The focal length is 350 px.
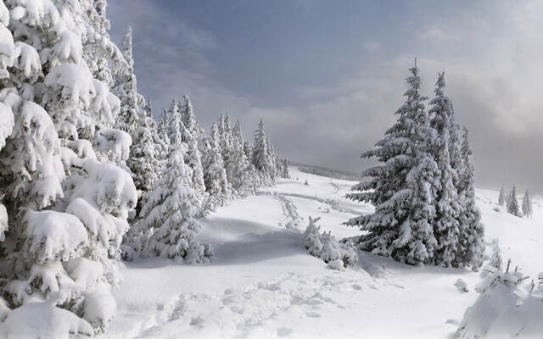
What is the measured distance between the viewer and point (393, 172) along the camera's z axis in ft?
63.1

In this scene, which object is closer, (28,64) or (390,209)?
(28,64)

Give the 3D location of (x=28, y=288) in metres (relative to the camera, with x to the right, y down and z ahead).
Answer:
(-3.71, 1.82, 5.40)

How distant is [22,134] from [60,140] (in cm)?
123

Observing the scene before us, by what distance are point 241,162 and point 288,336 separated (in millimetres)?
54557

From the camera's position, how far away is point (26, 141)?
5656mm

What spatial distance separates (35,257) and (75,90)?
8.67ft

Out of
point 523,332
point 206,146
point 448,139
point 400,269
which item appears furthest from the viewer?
point 206,146

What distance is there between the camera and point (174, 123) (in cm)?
2361

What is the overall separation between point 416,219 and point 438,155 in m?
4.41

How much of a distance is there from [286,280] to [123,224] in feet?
21.1

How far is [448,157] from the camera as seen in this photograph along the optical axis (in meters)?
19.9

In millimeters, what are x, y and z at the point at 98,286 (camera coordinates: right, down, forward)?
(-3106, 2114, 6375)

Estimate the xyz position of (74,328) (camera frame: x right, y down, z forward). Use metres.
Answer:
(-2.91, 2.34, 5.22)

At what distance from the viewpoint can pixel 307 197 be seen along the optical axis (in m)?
62.4

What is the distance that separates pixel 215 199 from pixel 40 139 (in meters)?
31.2

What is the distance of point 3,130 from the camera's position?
5.12 metres

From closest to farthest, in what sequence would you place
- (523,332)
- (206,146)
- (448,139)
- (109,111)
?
1. (523,332)
2. (109,111)
3. (448,139)
4. (206,146)

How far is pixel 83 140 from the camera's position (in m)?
7.12

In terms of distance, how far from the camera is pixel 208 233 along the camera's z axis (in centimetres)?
1827

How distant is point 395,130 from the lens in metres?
19.8

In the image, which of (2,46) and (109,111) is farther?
(109,111)
